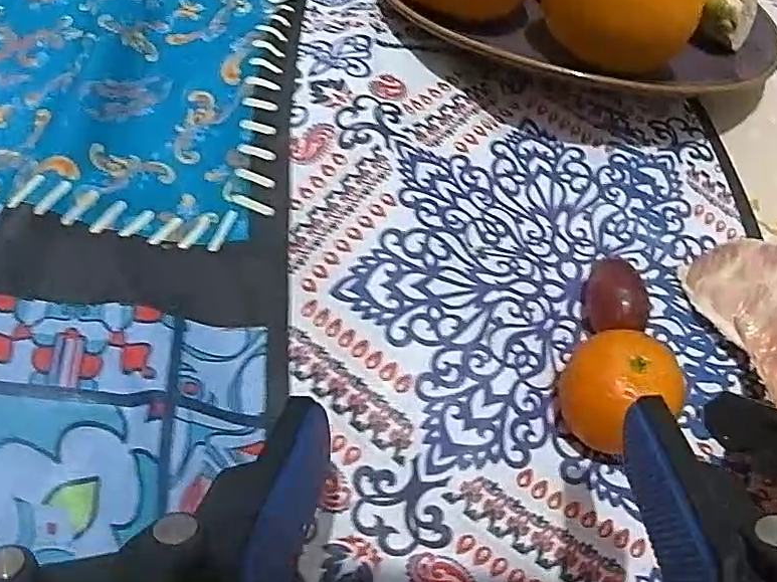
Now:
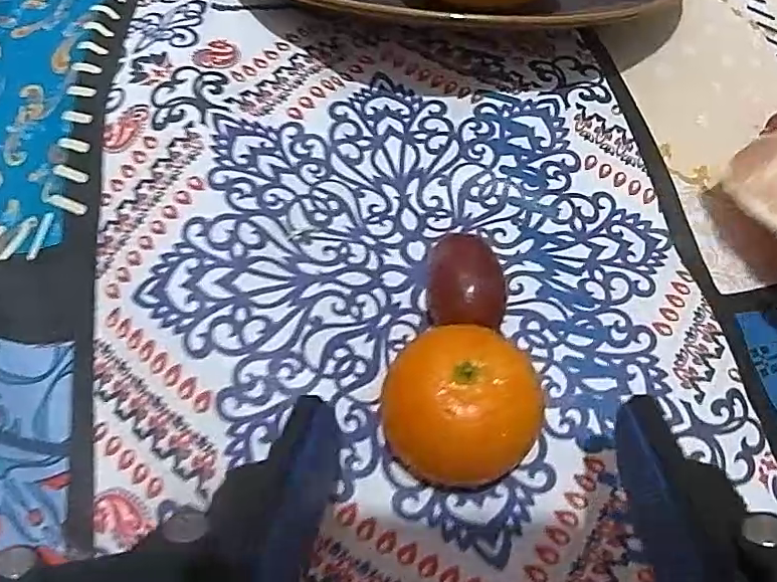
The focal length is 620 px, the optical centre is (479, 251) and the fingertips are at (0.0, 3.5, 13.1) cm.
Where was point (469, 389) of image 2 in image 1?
[643, 377]
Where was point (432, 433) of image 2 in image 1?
[611, 411]
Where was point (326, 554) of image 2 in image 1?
[508, 509]
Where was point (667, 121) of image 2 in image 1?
[756, 179]
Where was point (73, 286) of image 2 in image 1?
[266, 278]
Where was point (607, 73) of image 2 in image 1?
[709, 136]
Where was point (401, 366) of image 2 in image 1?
[580, 358]
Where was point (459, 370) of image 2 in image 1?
[634, 362]
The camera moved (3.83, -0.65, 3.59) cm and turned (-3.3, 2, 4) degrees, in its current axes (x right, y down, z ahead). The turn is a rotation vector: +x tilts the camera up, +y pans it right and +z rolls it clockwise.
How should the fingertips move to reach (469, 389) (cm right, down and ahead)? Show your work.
In image 1: (643, 377)
Lens distortion: small
Corrected for the turn = (643, 377) rotated by (3.3, -2, -4) degrees = (626, 329)
Disparity in x = 626 − 469 = 157 px
Pixels from centre = 626 − 479 = 147 px
Depth = (focal length × move right − pixels from centre × move ahead) ÷ disparity = (620 × 3.83 − 147 × 3.59) ÷ 157 = (2374.6 − 527.73) ÷ 157 = 1846.87 ÷ 157 = 11.8 cm
Right of the camera = (x − centre x) × depth ÷ focal length = (469 − 479) × 11.8 ÷ 620 = -0.2 cm
Down from the camera = (y − centre y) × depth ÷ focal length = (389 − 251) × 11.8 ÷ 620 = 2.6 cm
From the fingertips = (right, down, depth) − fingertips = (-0.2, 2.6, 11.8) − (0.0, 3.5, 13.1) = (-0.2, -0.9, -1.3) cm
Would the fingertips close on that exact spot? maybe
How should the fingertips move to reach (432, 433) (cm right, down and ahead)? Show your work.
In image 1: (611, 411)
Lens distortion: small
Corrected for the turn = (611, 411) rotated by (3.3, -2, -4) degrees = (596, 364)
Disparity in x = 596 − 432 = 164 px
Pixels from centre = 596 − 479 = 117 px
Depth = (focal length × move right − pixels from centre × move ahead) ÷ disparity = (620 × 3.83 − 117 × 3.59) ÷ 164 = (2374.6 − 420.03) ÷ 164 = 1954.57 ÷ 164 = 11.9 cm
Right of the camera = (x − centre x) × depth ÷ focal length = (432 − 479) × 11.9 ÷ 620 = -0.9 cm
Down from the camera = (y − centre y) × depth ÷ focal length = (433 − 251) × 11.9 ÷ 620 = 3.5 cm
From the fingertips = (right, down, depth) − fingertips = (-0.9, 3.5, 11.9) − (0.0, 3.5, 13.1) = (-0.9, 0.0, -1.2) cm
Would the fingertips close on that exact spot? yes
